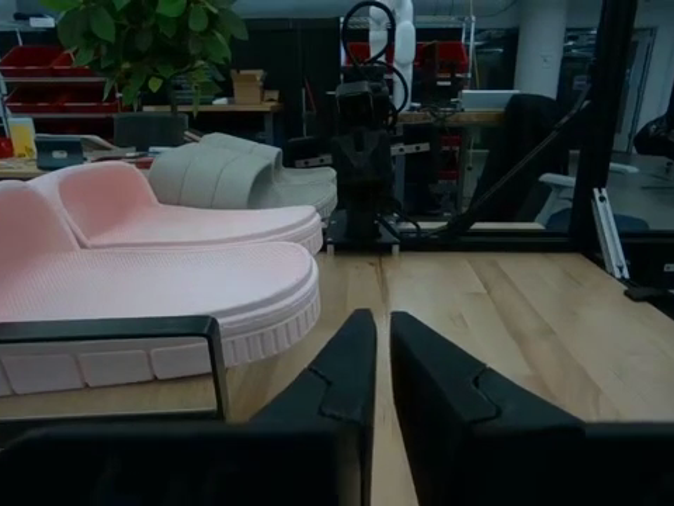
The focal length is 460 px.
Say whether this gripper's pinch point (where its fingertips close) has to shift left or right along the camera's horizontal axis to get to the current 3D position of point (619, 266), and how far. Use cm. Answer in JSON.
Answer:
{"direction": "right", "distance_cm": 42.3}

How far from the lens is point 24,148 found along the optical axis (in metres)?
2.856

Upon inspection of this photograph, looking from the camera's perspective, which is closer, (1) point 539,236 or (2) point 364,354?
(2) point 364,354

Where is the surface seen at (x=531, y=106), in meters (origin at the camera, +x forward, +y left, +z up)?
(2.330, -1.003, 0.757)

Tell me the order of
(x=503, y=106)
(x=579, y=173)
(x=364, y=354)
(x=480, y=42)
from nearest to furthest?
(x=364, y=354) → (x=579, y=173) → (x=503, y=106) → (x=480, y=42)

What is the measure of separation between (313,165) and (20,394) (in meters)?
0.469

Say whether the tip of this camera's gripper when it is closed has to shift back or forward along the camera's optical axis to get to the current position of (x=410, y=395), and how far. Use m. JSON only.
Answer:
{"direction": "back", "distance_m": 0.024}

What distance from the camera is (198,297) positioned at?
18.1cm

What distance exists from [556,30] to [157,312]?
208.01 inches

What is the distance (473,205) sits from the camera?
31.33 inches

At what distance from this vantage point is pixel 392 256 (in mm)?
766

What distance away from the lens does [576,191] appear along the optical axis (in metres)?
0.772

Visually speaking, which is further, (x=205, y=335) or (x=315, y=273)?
(x=315, y=273)

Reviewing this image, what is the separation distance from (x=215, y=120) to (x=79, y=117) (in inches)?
50.63

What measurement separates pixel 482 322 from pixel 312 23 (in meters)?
5.002

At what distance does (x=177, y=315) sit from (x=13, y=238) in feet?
0.323

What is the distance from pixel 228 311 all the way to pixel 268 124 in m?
5.122

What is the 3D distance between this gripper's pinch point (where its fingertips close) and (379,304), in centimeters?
48.0

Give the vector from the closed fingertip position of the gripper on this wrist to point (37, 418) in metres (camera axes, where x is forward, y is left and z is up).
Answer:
(0.043, 0.112, -0.036)

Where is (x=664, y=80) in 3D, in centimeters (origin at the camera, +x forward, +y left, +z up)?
(447.0, -327.1, 171.6)

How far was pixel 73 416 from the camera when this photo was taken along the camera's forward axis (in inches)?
6.07

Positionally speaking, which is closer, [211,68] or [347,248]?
[211,68]

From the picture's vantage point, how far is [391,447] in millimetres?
340

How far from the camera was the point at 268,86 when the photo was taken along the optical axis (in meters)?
4.960

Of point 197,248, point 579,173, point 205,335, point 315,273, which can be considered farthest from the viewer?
point 579,173

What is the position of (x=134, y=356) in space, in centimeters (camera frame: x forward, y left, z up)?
(15.8, 7.1, -3.6)

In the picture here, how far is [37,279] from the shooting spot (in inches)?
8.03
